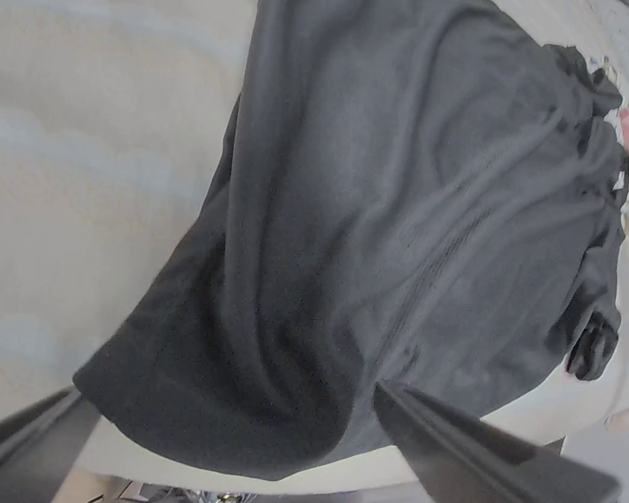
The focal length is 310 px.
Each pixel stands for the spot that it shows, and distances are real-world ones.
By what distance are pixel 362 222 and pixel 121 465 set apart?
143mm

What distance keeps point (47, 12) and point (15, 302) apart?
134 mm

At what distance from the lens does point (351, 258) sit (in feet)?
0.442

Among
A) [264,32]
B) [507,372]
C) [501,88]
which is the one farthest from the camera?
[501,88]

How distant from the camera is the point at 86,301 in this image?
0.092 m

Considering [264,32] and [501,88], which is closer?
[264,32]

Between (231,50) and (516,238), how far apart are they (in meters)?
0.211

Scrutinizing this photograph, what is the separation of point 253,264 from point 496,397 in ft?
0.583

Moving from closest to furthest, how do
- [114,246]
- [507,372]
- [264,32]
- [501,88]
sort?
1. [114,246]
2. [264,32]
3. [507,372]
4. [501,88]

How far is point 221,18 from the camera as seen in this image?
126mm

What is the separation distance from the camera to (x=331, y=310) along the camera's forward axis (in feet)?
0.424

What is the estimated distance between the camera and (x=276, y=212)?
12.4 centimetres

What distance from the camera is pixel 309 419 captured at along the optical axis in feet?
0.378

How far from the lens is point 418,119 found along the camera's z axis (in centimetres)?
16.5

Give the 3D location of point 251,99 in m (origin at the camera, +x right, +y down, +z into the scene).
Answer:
(-0.023, -0.062, 0.116)

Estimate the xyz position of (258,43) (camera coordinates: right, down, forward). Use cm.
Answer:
(-2.1, -9.2, 12.0)

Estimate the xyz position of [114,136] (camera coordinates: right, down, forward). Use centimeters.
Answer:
(-7.7, -4.6, 10.1)

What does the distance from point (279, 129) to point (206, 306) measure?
78 mm

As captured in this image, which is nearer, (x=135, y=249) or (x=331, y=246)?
(x=135, y=249)

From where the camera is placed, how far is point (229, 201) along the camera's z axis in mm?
110

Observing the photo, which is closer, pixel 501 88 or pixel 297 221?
pixel 297 221

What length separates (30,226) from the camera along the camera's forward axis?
83 mm

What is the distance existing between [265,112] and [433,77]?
0.404ft
